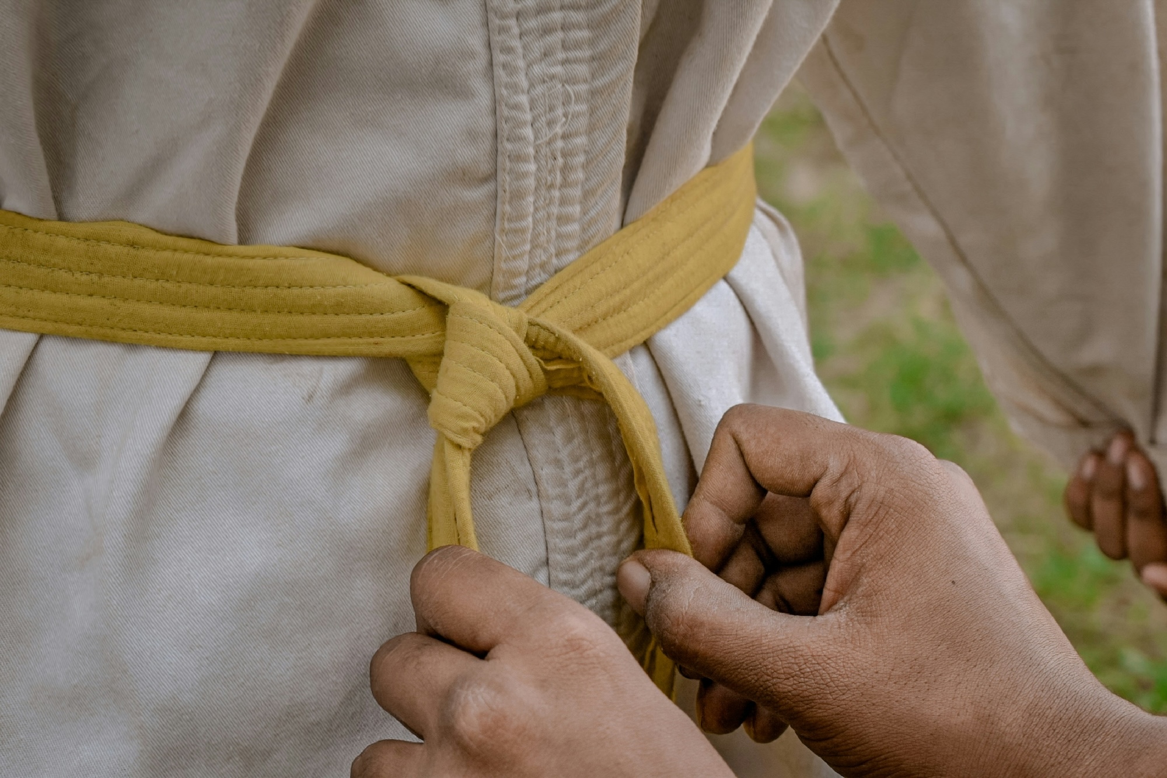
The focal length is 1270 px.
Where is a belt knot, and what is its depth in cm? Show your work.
Location: (482, 368)
Edge pixels: (465, 447), (496, 303)
Apparent size = sqrt((496 - 465)^2 + (447 - 303)^2) = 147 px
Physical size: about 4.8 cm
Depth = focal length * physical size / apparent size = 1270 * 4.8 / 147 = 41.5 cm
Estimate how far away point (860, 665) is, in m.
0.414
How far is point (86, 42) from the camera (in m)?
0.375
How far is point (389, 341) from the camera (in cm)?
41.6
